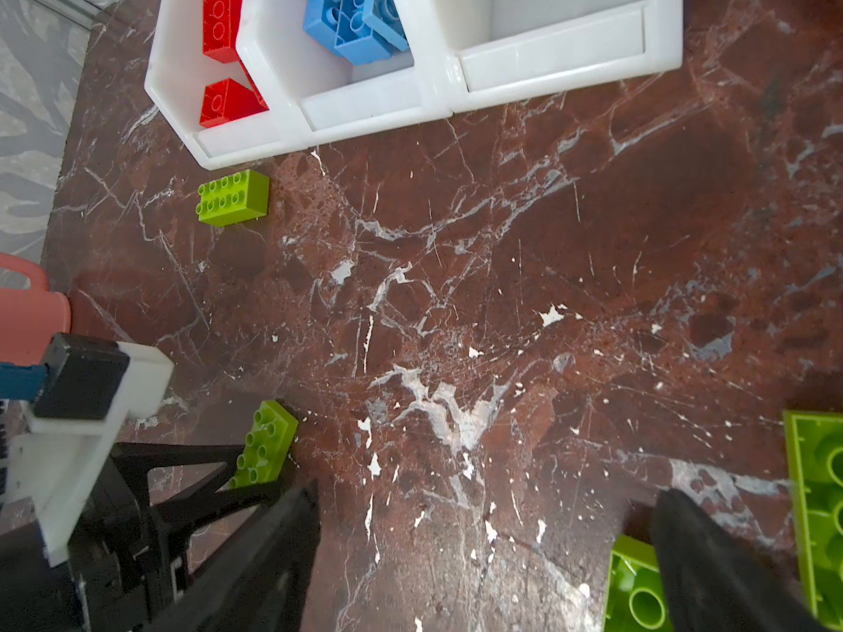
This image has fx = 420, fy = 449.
What's the straight-line gap from fingertip to the green brick @ (636, 602)? [centimetres] Answer in JSON.
=> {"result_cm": 12.3}
